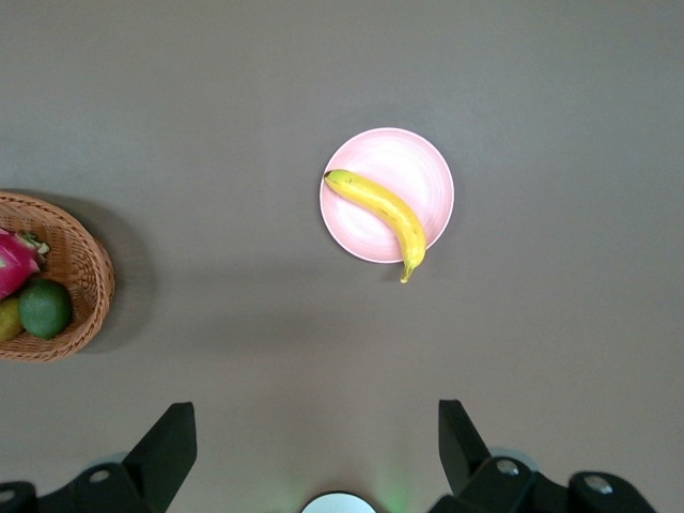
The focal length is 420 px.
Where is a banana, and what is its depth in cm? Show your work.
Pixel: (383, 210)
Edges: (349, 171), (420, 263)
Size in the image = sqrt((420 - 349)^2 + (263 - 171)^2) = 116 px
Real size: about 16.8 cm
Depth = focal length * real size / size in the image = 420 * 16.8 / 116 = 60.8 cm
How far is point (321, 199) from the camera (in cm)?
61.7
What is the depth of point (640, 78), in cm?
60.1
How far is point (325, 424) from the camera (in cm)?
69.5
